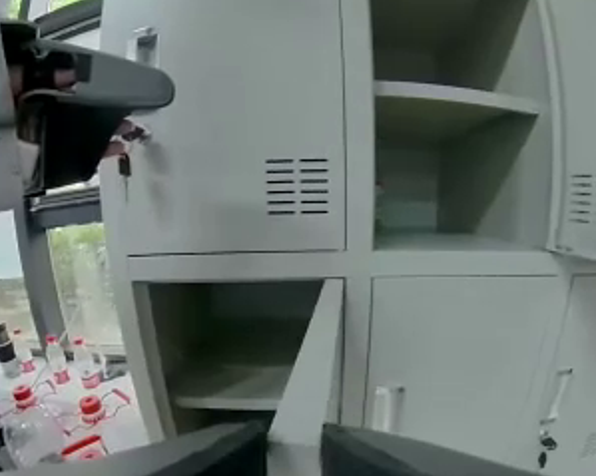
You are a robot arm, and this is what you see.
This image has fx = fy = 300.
Prompt: please estimate depth for pixel [188, 88]
Use a full sentence.
Response: The distance between the lens and pixel [188, 88] is 31.3 cm.

Prompt: How far is it from pixel [280, 465] over to pixel [96, 245]? Use a full sentence.
Response: A straight line from pixel [280, 465] to pixel [96, 245] would be 137.2 cm long.

Prompt: Judging from the image, how far is pixel [433, 226] from pixel [60, 64]? Use a full sentence.
Response: The straight-line distance between pixel [433, 226] and pixel [60, 64] is 76.8 cm.

Prompt: What depth would a depth sensor at the camera report for pixel [60, 64]? Use a full sentence.
Response: The z-distance from the camera to pixel [60, 64] is 14.7 cm.

Prompt: Who is nearer to the camera, pixel [433, 226] or pixel [280, 465]? Use a full sentence.
Response: Pixel [433, 226] and pixel [280, 465] differ in depth, and the closer of them is pixel [280, 465].

